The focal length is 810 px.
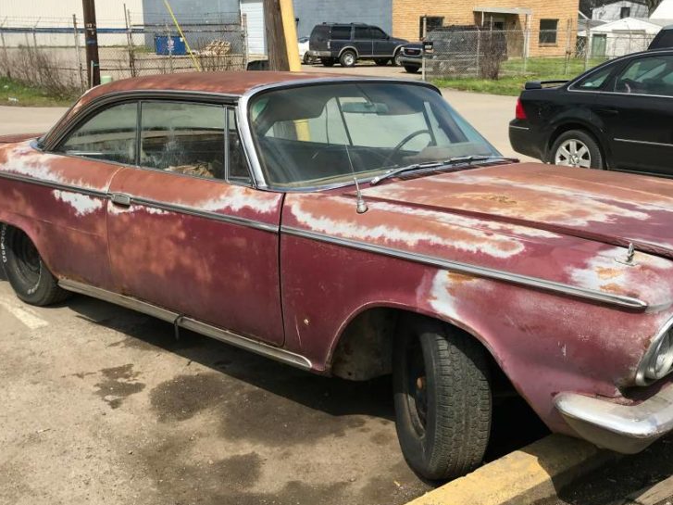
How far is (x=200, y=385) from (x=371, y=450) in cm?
116

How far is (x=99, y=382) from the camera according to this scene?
4.47m

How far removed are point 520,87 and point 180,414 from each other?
20.5m

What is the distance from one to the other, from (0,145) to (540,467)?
4073mm

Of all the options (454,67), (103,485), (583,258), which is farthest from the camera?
(454,67)

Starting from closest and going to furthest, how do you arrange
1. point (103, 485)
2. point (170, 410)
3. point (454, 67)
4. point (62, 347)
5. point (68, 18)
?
point (103, 485)
point (170, 410)
point (62, 347)
point (454, 67)
point (68, 18)

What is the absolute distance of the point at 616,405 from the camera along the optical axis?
8.60 ft

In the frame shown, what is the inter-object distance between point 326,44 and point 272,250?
31.2m

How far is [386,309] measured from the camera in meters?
3.40

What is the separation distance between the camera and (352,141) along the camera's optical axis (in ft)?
13.3

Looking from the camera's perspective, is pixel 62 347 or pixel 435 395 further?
pixel 62 347

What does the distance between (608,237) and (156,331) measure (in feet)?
10.6

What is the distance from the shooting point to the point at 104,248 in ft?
14.8

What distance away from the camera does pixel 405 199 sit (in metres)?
3.44

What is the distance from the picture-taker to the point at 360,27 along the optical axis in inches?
1347

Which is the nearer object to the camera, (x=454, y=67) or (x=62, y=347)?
(x=62, y=347)

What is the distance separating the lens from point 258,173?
12.4 ft

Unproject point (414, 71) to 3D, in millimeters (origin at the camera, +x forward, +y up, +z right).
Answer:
(30964, 6850, 2961)

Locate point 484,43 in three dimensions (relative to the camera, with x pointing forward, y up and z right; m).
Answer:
(25.87, 6.65, 4.72)

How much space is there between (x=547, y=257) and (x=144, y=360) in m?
2.77

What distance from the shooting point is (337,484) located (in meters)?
3.39

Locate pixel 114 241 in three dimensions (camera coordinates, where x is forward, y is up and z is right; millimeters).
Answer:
(4427, 58, -1191)

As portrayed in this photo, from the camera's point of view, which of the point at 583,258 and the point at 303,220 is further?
the point at 303,220
